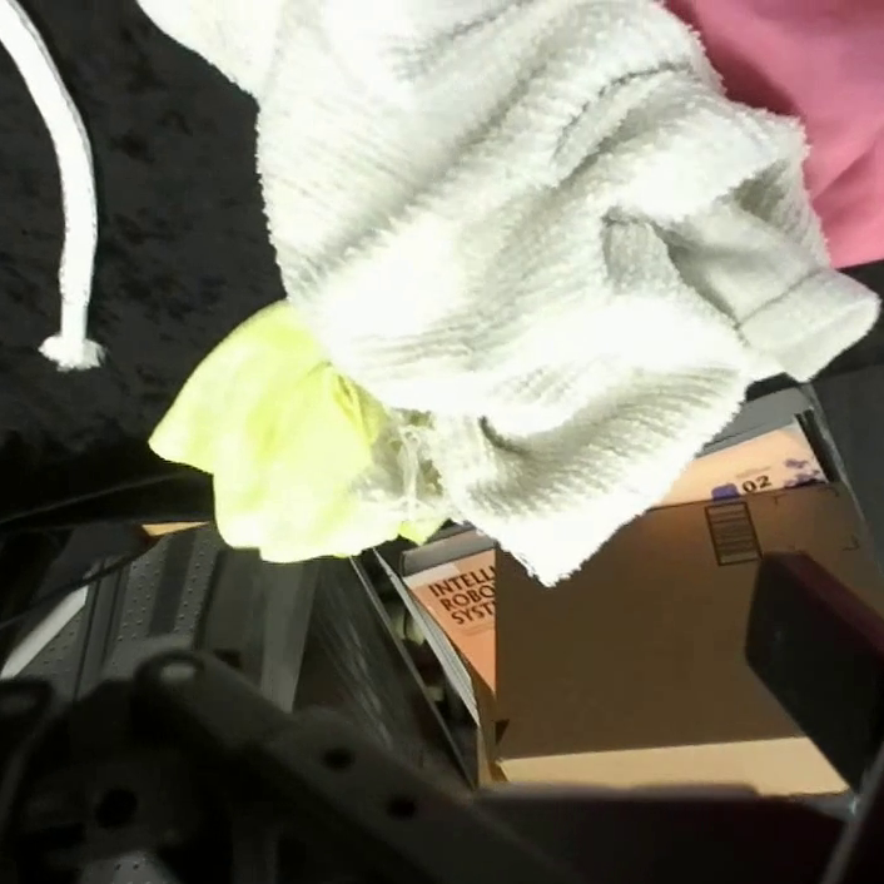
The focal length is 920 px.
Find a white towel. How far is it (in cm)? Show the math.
Location: (547, 236)
Edges: (303, 312), (733, 103)
Apparent span = √((733 − 303)² + (312 − 103)²) = 478 px
Real span ≈ 14.3 cm
Distance = focal length × real span ÷ apparent span = 920 × 14.3 ÷ 478 = 27.5 cm
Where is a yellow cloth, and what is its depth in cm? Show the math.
Location: (274, 423)
Edges: (209, 354), (363, 549)
Apparent span = √((363 − 209)² + (549 − 354)²) = 248 px
Real span ≈ 11.5 cm
Distance = focal length × real span ÷ apparent span = 920 × 11.5 ÷ 248 = 42.7 cm
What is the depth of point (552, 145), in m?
0.256
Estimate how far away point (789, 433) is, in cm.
83.3
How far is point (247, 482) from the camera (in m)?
0.443
